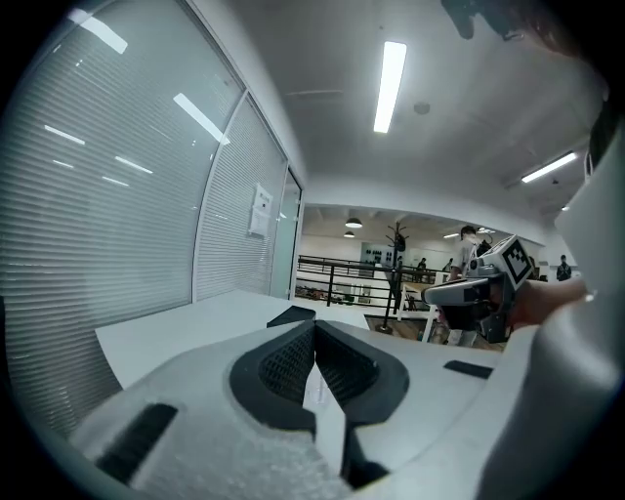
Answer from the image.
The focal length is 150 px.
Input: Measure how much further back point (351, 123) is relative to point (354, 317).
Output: 4.1 ft
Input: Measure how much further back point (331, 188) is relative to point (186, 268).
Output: 7.2 ft
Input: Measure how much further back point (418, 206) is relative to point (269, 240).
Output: 2.7 ft
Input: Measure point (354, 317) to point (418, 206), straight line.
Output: 9.2 ft
